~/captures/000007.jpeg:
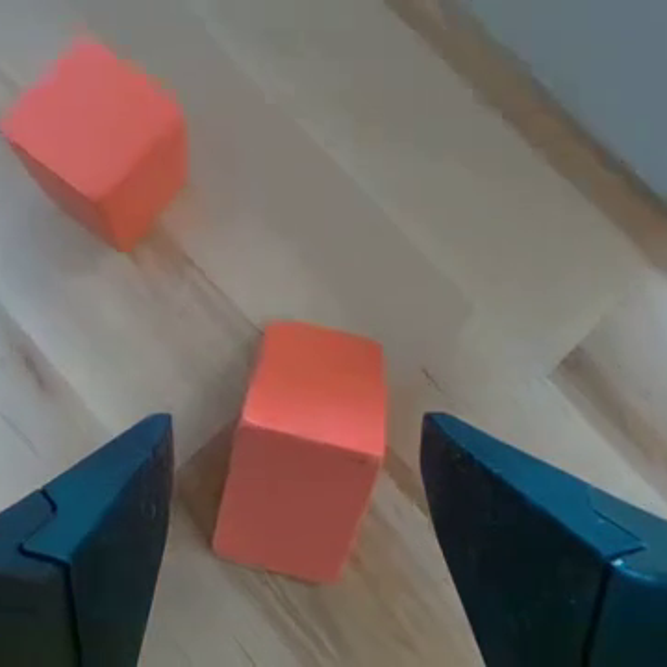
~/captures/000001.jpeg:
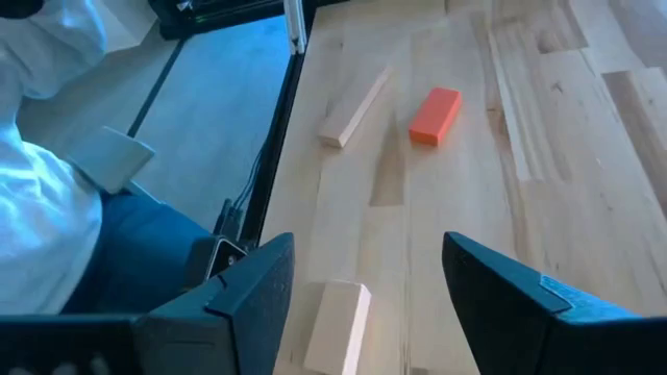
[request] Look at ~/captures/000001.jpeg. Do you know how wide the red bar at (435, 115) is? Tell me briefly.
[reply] Just about 0.034 m.
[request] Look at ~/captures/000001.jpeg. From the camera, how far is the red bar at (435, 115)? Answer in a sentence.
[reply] It's about 0.322 m away.
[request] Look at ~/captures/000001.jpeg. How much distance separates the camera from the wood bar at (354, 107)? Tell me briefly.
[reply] Maybe 0.364 m.
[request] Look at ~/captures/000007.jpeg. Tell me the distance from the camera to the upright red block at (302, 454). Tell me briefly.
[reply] 0.120 m or so.
